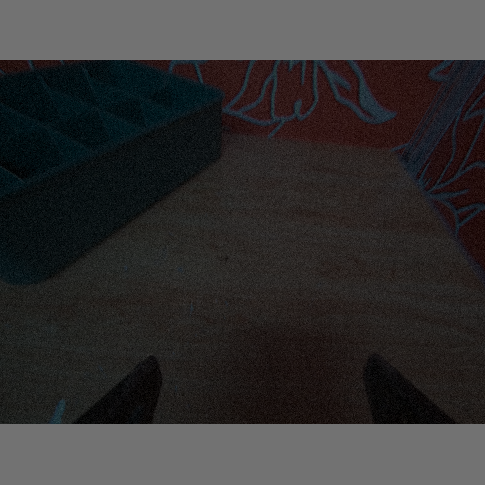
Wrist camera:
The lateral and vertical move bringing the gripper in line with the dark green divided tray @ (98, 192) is 14.9 centimeters left and 3.9 centimeters up.
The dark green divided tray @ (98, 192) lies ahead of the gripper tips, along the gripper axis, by 13.5 centimeters.
